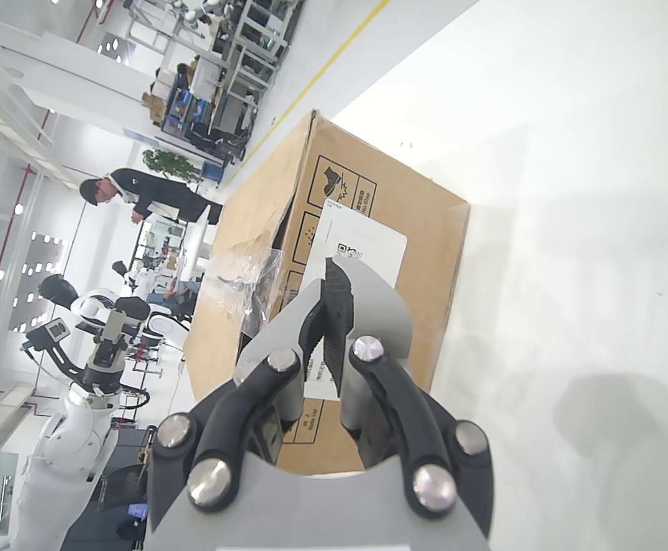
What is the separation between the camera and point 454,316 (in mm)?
247

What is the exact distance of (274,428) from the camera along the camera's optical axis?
81mm

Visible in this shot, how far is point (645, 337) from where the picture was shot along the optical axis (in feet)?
0.473

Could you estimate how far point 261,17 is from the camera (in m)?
4.306

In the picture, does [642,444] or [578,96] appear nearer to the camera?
[642,444]

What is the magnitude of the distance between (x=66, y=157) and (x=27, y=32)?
2.089m

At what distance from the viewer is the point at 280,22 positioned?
14.000ft

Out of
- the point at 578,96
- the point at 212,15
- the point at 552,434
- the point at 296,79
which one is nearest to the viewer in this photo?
the point at 552,434

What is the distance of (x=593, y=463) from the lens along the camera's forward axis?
14.7 centimetres

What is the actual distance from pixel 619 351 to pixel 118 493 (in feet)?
10.115

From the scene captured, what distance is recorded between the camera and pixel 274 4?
4315 millimetres

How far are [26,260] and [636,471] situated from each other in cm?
763.6

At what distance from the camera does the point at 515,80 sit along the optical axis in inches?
9.93

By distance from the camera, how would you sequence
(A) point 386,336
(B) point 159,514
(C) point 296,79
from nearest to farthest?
(B) point 159,514, (A) point 386,336, (C) point 296,79

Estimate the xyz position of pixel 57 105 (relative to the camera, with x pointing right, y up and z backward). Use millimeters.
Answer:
(-4646, 2866, -4646)

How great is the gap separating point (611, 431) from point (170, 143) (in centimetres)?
644.8

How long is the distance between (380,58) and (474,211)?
2.025 metres

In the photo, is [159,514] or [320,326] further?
[320,326]

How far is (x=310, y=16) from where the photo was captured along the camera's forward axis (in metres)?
3.627

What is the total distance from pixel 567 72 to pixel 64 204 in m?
7.526

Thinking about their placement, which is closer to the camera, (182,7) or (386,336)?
(386,336)

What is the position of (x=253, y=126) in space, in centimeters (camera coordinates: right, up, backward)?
(-142.8, 259.8, -519.0)

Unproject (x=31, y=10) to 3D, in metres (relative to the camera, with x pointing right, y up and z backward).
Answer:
(-4.703, 4.140, -4.001)
